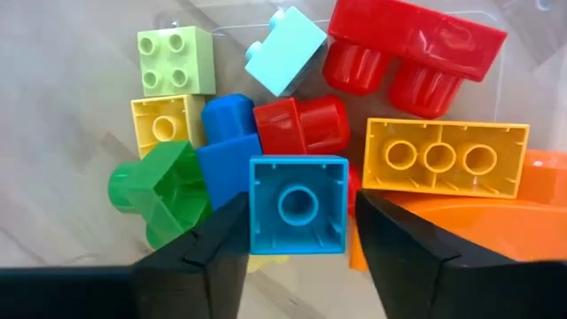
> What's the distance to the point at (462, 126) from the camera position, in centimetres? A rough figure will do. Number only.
12
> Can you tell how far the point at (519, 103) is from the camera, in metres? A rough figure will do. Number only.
0.14
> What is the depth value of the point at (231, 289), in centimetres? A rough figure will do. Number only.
8
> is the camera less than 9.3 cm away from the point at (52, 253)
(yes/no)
No
